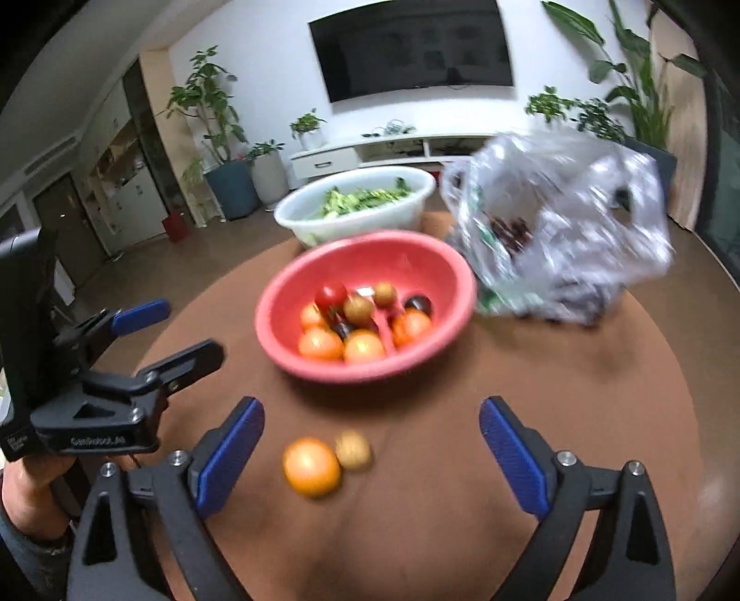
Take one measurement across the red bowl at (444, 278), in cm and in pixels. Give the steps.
Physical size: about 18.6 cm
Opposite edges: (255, 332), (475, 285)
Size in the image = sqrt((475 - 255)^2 + (332 - 285)^2) = 225 px
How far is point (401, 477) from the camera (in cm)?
17.5
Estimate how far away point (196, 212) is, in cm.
237.9
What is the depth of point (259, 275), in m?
0.424
